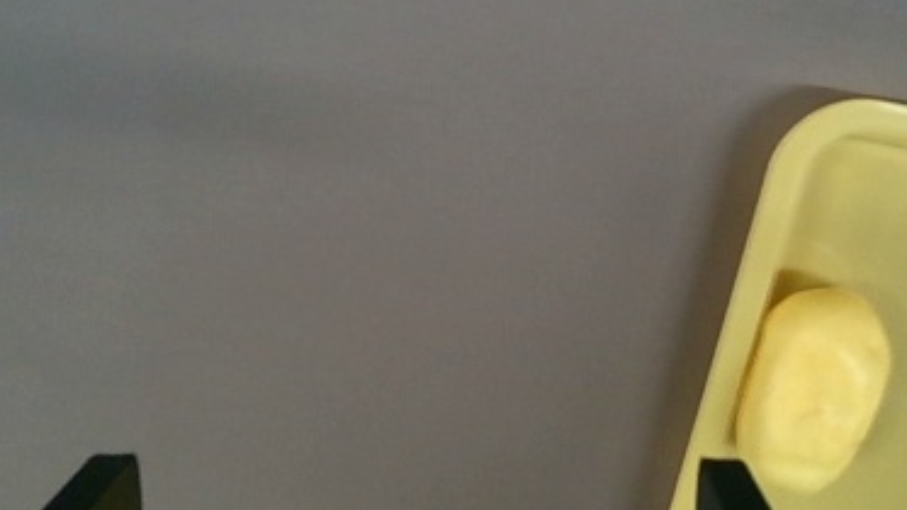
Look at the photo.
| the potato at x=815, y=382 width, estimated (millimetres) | 56 |
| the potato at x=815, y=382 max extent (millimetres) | 92 |
